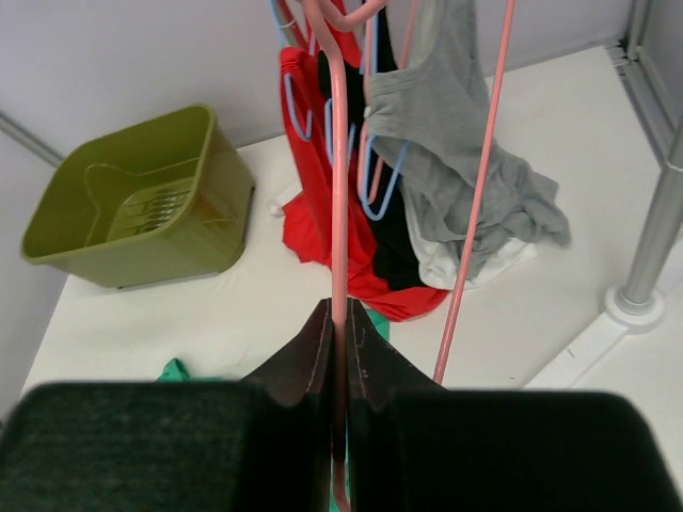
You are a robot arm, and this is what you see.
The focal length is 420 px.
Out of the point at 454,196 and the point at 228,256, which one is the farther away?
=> The point at 228,256 is farther.
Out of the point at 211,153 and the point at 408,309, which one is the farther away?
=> The point at 211,153 is farther.
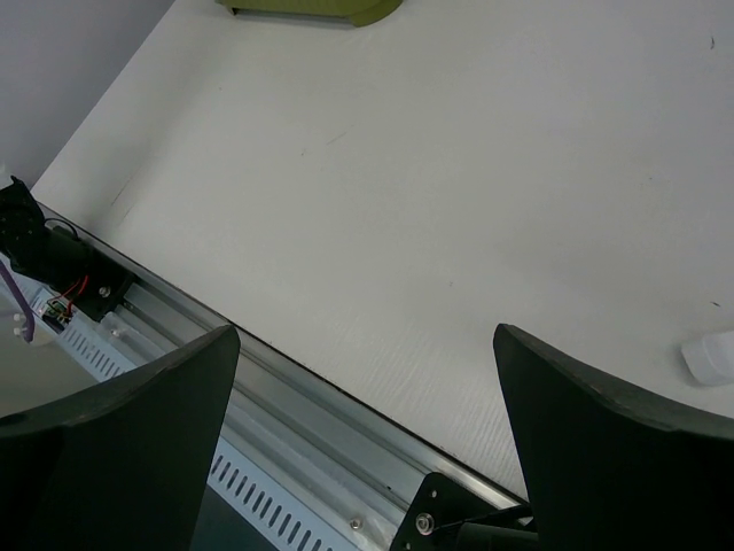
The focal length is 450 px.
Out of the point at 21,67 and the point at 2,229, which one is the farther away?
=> The point at 21,67 is farther.
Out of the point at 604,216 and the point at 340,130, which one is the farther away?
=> The point at 340,130 is farther.
